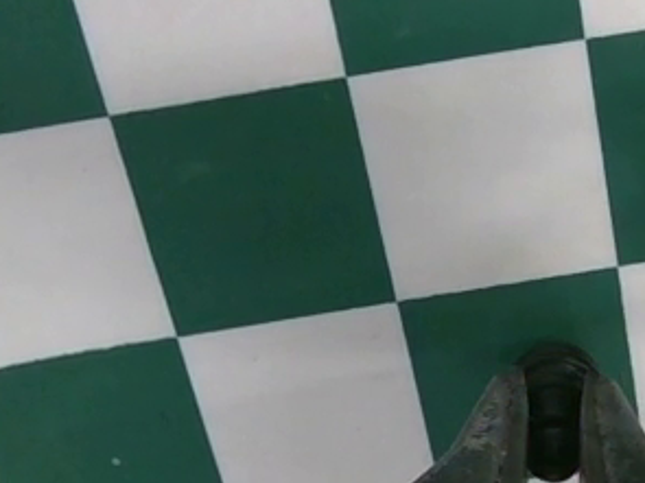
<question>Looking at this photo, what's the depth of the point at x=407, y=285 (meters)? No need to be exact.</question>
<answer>0.16m.</answer>
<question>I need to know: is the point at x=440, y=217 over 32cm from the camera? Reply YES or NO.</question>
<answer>NO.</answer>
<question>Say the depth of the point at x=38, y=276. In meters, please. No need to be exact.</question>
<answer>0.17m.</answer>
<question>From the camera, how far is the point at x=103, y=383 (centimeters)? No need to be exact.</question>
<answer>17cm.</answer>
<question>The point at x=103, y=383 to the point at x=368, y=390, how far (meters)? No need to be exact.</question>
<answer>0.04m.</answer>
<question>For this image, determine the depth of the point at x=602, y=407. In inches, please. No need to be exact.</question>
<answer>5in.</answer>
